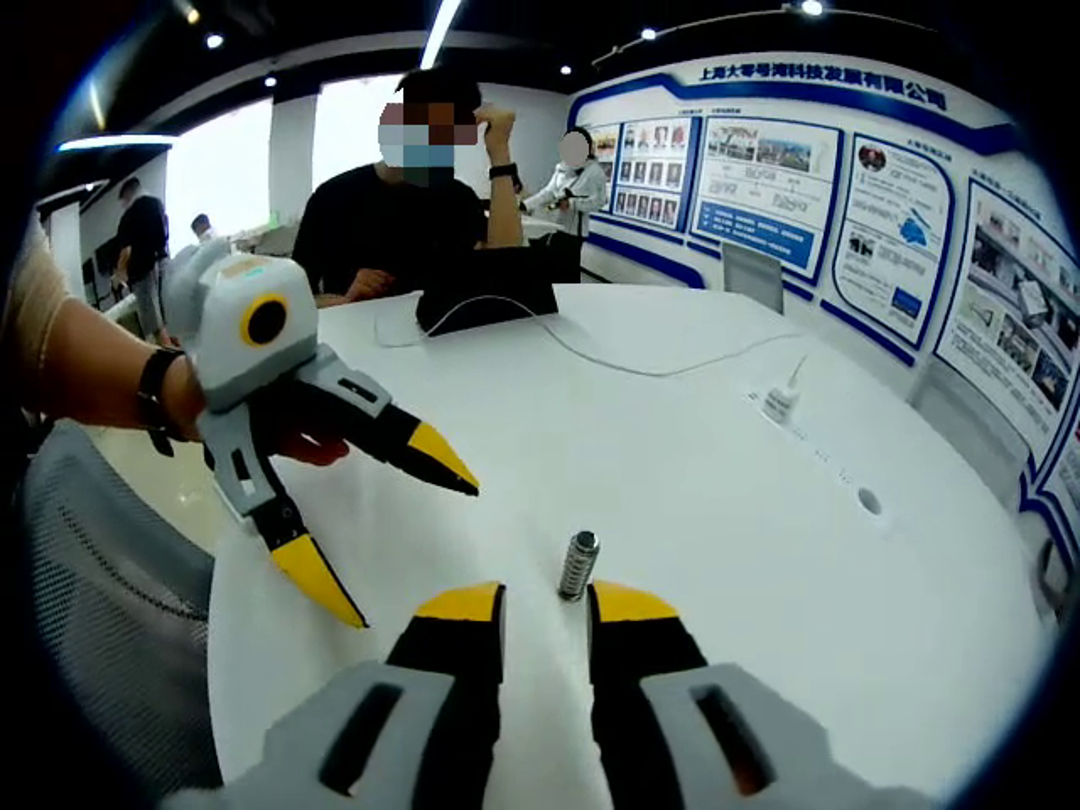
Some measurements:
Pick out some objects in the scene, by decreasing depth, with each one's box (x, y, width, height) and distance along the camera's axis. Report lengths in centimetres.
- blue white poster board: [587, 123, 34, 88], 298.1 cm
- blue white poster board: [611, 116, 84, 115], 251.9 cm
- blue white poster board: [690, 116, 152, 168], 162.0 cm
- gray mesh chair: [722, 243, 61, 71], 124.7 cm
- small white bottle: [763, 356, 44, 69], 36.1 cm
- silver metal spring: [559, 532, 40, 69], 16.5 cm

